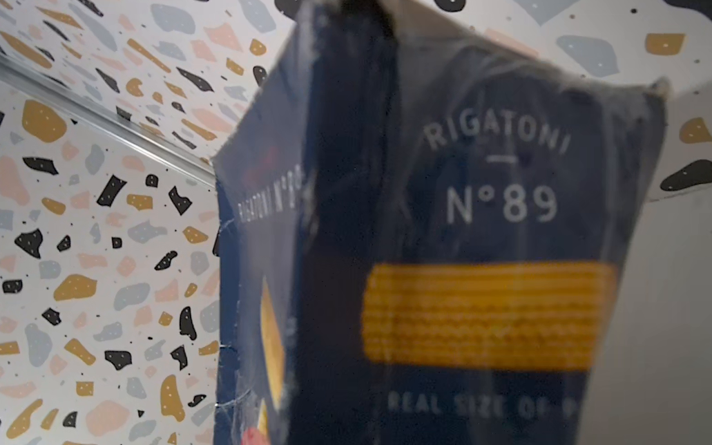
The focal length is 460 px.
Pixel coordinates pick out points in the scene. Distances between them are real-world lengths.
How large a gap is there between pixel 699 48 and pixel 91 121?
2.642ft

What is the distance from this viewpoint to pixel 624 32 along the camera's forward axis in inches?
9.94

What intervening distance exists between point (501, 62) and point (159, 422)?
889mm

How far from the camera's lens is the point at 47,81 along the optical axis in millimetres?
768

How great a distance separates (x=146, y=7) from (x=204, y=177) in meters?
0.385

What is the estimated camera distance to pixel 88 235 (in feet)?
2.617

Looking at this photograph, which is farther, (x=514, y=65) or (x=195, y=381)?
(x=195, y=381)

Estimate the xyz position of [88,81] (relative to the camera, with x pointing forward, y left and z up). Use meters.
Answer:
(0.718, 0.377, 0.184)

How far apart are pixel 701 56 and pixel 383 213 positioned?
27.3 centimetres

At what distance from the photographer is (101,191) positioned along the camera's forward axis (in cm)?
80.6

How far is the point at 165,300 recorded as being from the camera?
0.821 m

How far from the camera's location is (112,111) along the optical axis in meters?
0.794

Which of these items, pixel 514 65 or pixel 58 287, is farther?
pixel 58 287

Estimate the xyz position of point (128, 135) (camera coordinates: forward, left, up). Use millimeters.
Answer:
(806, 366, 127)

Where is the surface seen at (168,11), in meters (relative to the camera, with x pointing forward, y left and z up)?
(0.463, 0.170, 0.179)

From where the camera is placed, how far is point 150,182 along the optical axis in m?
0.827

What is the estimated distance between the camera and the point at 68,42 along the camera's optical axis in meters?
0.629

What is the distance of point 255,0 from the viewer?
39.0 centimetres

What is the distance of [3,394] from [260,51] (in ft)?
2.214

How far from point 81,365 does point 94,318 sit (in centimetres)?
7.3
